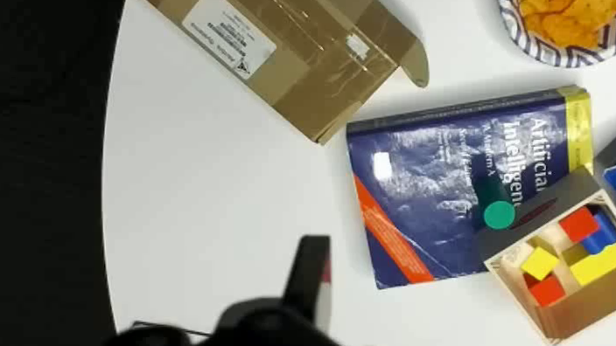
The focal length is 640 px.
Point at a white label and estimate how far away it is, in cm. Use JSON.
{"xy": [216, 23], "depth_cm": 58.0}
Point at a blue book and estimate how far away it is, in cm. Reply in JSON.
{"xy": [515, 138], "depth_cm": 63.9}
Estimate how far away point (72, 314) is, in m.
1.763
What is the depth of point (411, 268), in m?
0.699
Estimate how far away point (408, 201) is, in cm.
66.7
